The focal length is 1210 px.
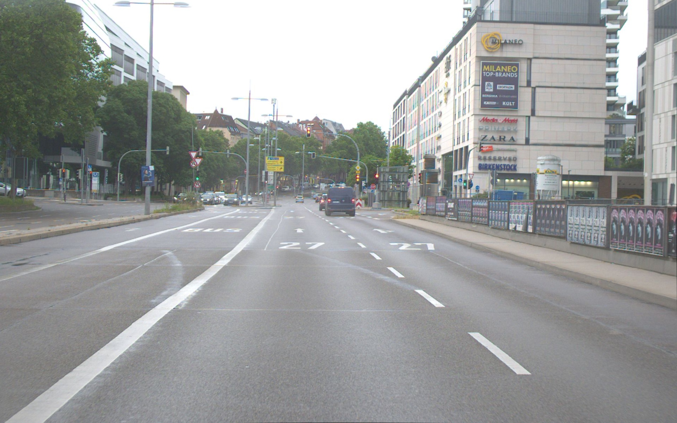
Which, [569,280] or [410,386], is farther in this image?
[569,280]

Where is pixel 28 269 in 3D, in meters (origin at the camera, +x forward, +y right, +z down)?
(23.82, -6.07, 1.23)

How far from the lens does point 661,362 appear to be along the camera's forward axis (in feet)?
36.9

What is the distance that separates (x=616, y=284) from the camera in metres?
19.7

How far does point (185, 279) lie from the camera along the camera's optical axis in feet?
71.3

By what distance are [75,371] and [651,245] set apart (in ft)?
49.2

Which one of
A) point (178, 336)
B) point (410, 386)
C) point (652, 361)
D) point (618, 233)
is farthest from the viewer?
point (618, 233)

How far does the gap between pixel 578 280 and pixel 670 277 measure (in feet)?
5.73

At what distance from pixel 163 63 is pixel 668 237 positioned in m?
52.7

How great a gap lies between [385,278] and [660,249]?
16.8 ft

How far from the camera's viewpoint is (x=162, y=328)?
539 inches

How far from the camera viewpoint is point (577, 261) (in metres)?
27.0

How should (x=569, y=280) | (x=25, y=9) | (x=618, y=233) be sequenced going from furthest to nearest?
(x=25, y=9), (x=618, y=233), (x=569, y=280)

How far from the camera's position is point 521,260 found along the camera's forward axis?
28.6m

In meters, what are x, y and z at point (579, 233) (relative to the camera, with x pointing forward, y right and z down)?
(29.06, 5.84, 0.63)

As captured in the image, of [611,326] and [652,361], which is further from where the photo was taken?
[611,326]

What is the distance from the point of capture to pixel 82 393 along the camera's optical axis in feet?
30.1

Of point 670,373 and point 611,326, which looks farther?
point 611,326

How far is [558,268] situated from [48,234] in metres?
19.9

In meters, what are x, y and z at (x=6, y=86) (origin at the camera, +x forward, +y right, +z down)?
(75.70, -20.66, -7.48)

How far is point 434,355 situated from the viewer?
11461 mm

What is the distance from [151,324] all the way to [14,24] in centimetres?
6468

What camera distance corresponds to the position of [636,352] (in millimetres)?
11960
